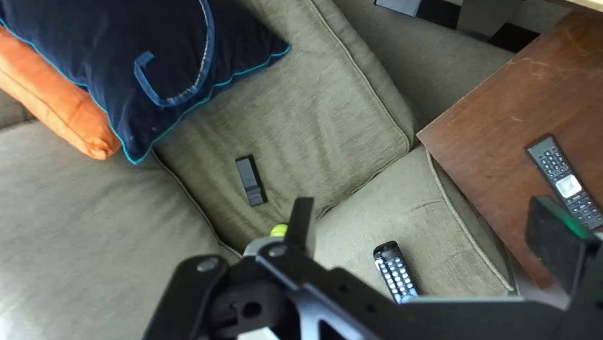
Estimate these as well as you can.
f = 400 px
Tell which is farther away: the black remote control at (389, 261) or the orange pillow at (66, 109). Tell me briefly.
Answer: Looks like the orange pillow.
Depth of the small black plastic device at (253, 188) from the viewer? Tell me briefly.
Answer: The camera is 40.6in from the small black plastic device at (253, 188).
